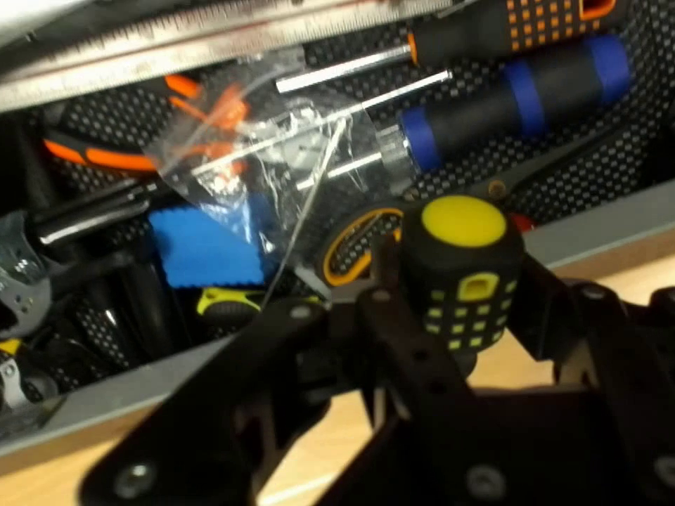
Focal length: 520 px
Prompt: What's the 3D distance the surface at (133,462) to the surface at (629,426) in cm? Leave out the unit.
Response: 7.3

Prompt: Work out how far the surface at (425,424) is from the camera's viewpoint. Report lengths in cm. Leave out the unit.
Response: 7.6

Prompt: Depth order question: does the surface at (629,426) come after the surface at (551,315) going away from the camera?
Response: no

Prompt: Quick one: depth of the surface at (612,336) in cm? Leave out the unit.
Response: 9.8

Prompt: depth of the surface at (417,409)
Report lengths in cm. Leave out the unit.
Response: 8.1

Prompt: Say the depth of the surface at (567,407). Report lengths in cm. Leave out the unit.
Response: 8.8

Prompt: Find the real distance, not the image one, between the surface at (551,315) and the surface at (425,424). Report lengths in cm. Leave out the unit.
Response: 5.5

Prompt: Say the depth of the surface at (133,462). Report lengths in cm. Leave out the unit.
Response: 7.9

